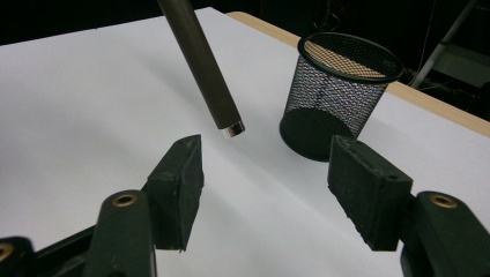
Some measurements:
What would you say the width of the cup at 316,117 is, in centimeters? 7.6
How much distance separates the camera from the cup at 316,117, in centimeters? 22.5
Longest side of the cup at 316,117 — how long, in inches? 5.0
